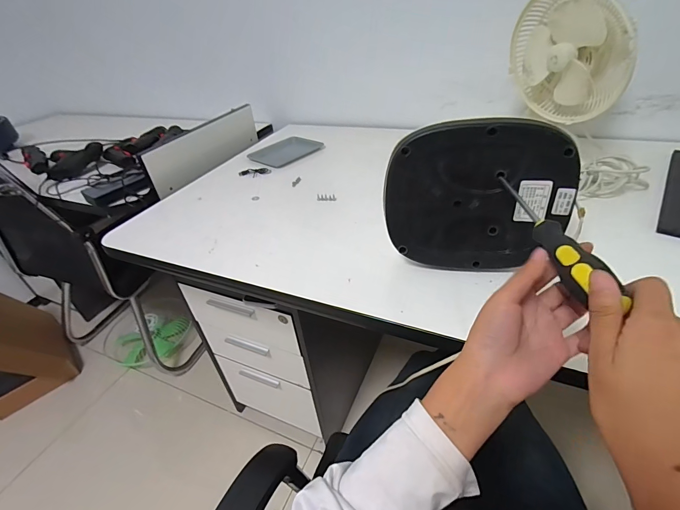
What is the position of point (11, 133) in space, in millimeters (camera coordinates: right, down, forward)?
(-1076, -398, 1139)

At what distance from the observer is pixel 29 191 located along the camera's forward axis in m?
0.790

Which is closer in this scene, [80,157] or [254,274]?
[254,274]

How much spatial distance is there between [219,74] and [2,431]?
1.910 meters

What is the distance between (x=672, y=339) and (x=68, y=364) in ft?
5.054

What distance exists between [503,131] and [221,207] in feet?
1.647

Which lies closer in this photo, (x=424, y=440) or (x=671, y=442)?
(x=671, y=442)

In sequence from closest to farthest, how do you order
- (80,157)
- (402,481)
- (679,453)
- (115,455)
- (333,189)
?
(679,453)
(402,481)
(333,189)
(80,157)
(115,455)

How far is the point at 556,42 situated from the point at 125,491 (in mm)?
1667

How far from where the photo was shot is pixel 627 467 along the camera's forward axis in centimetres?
19.5

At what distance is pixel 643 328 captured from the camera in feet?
0.668

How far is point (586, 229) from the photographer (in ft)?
1.785

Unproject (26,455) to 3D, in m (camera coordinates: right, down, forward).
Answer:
(-0.958, 0.613, 1.064)

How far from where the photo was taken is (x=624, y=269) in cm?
50.8

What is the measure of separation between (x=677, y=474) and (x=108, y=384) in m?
1.476

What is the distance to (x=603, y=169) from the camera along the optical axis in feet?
2.050

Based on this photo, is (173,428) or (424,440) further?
(173,428)

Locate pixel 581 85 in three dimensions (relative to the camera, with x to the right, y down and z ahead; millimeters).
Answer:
(397, -279, 573)

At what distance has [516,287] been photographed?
26.9 cm

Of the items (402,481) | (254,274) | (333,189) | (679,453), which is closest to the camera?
(679,453)

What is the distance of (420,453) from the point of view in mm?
260

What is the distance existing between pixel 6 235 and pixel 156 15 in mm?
1216

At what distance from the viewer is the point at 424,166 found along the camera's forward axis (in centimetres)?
41.8
